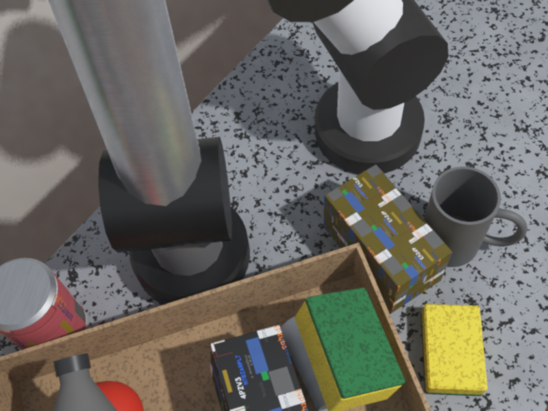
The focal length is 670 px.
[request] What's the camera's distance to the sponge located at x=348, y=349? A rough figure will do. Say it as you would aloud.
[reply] Sixty centimetres
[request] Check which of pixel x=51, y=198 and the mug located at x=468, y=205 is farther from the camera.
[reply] Pixel x=51, y=198
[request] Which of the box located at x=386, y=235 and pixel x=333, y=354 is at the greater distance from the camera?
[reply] The box located at x=386, y=235
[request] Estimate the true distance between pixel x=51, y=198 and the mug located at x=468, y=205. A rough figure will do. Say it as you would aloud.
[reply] Eighty-six centimetres
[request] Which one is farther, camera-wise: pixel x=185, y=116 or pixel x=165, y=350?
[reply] Pixel x=165, y=350
